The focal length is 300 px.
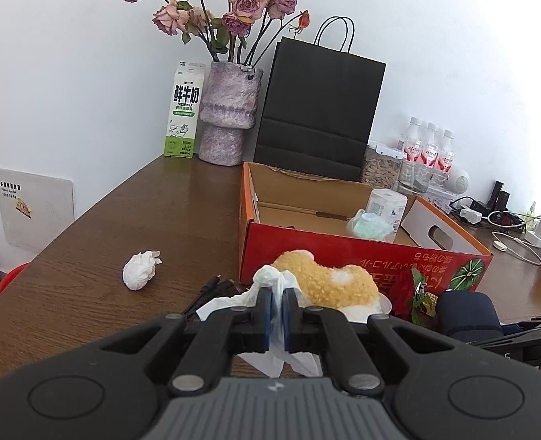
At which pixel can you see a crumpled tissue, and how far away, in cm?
[140, 269], 25.1 cm

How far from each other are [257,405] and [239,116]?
2.134 feet

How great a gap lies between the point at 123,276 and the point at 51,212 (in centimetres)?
86.4

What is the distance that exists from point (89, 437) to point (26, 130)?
1.10 m

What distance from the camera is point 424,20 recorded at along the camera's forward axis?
626mm

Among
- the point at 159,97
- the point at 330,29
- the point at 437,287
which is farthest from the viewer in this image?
the point at 159,97

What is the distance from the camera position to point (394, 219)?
0.41 metres

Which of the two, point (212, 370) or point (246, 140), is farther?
point (246, 140)

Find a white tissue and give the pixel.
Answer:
(267, 277)

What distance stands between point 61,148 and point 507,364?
3.431 feet

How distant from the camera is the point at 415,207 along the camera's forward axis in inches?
20.10

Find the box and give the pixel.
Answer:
(359,249)

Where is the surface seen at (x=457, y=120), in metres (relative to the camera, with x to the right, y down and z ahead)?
(0.558, -0.301, 0.739)

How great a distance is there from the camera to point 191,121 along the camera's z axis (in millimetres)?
663

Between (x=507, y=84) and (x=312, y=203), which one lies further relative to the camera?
(x=507, y=84)

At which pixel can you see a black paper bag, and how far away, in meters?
(319, 109), 0.639 meters

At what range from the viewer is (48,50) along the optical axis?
2.069ft

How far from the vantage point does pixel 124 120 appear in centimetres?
74.0

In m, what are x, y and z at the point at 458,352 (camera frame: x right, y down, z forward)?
(0.049, 0.035, 0.061)

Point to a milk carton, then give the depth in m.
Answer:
(185,112), 0.650 m

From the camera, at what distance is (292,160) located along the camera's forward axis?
2.233ft

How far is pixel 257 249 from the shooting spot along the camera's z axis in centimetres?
27.4
